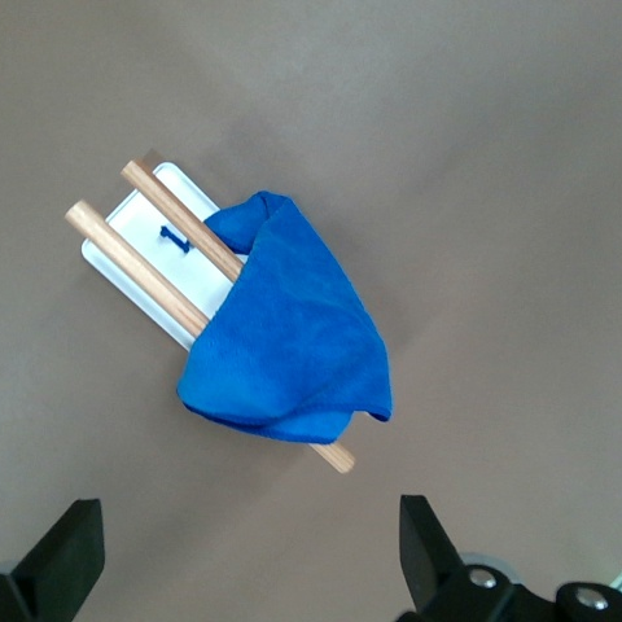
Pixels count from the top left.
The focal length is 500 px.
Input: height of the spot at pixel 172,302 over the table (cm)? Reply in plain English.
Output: The spot at pixel 172,302 is 13.1 cm above the table.
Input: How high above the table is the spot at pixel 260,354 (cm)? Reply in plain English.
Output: Relative to the table, the height of the spot at pixel 260,354 is 13.1 cm.
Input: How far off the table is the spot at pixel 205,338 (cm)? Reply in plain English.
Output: Measured up from the table, the spot at pixel 205,338 is at 13.5 cm.
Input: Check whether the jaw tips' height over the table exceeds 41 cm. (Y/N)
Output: N
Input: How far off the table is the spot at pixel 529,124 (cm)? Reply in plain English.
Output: The spot at pixel 529,124 is 0.0 cm above the table.
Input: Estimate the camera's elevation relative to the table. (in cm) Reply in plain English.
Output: The camera is 43.6 cm above the table.
